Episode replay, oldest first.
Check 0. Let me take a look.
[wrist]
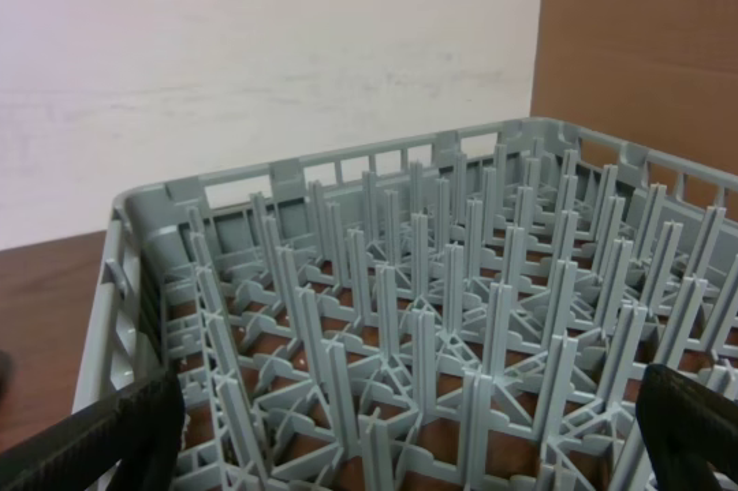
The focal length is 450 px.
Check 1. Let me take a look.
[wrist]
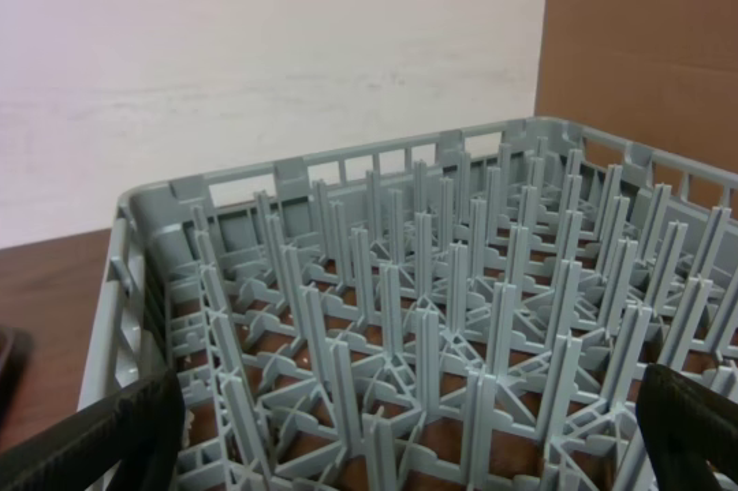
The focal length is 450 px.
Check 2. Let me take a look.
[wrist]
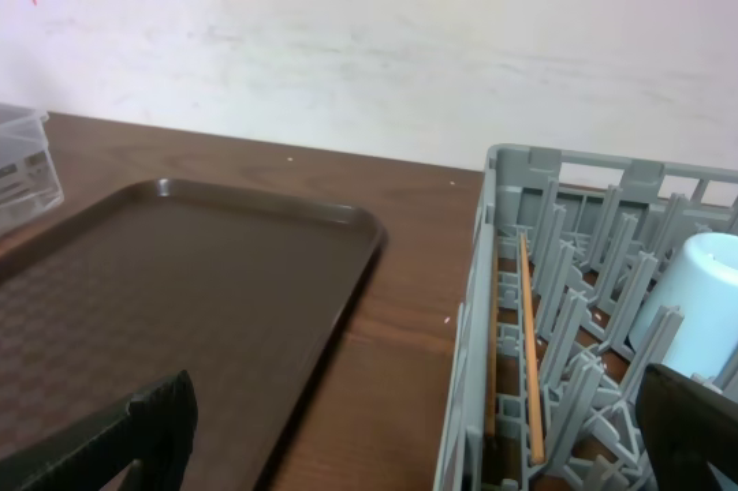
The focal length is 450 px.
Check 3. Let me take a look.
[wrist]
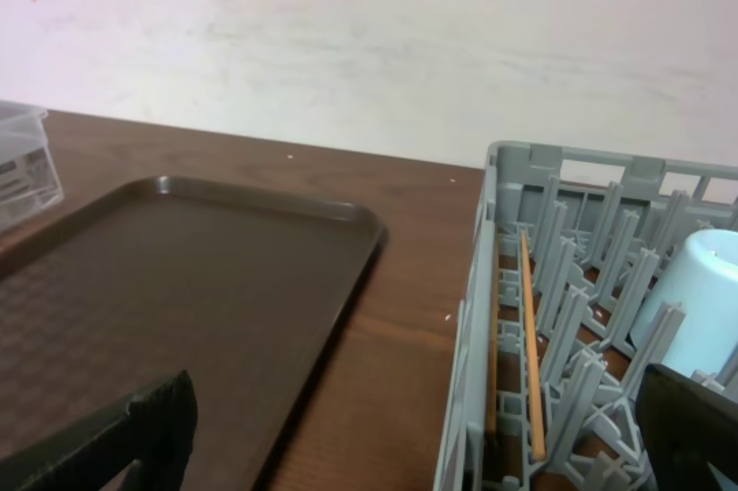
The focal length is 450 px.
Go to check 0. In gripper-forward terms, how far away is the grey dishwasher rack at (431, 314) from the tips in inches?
5.3 inches
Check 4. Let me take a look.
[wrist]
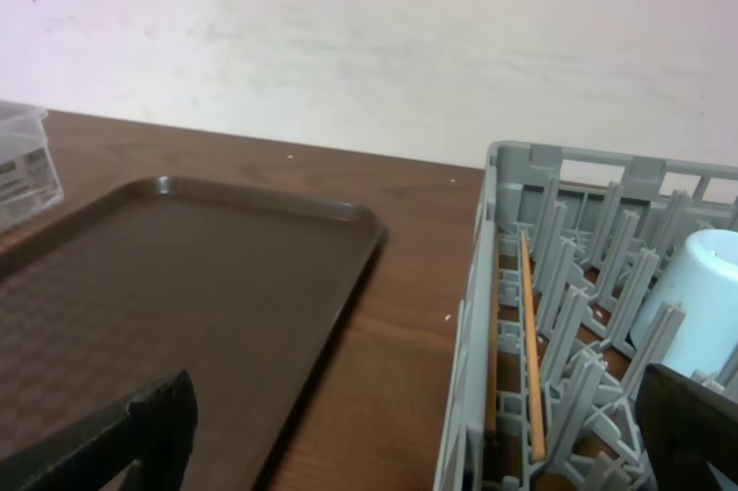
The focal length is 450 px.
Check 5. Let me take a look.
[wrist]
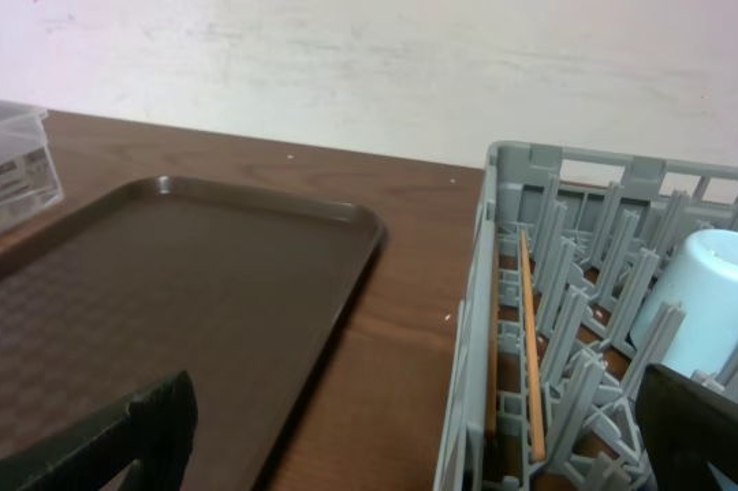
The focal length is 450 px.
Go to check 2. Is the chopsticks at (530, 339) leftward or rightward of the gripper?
right
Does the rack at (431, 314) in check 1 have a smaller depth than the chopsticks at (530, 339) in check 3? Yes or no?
yes
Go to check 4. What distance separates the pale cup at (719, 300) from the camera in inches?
10.0 inches
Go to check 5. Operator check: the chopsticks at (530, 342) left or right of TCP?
right
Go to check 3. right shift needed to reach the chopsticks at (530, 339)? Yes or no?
yes
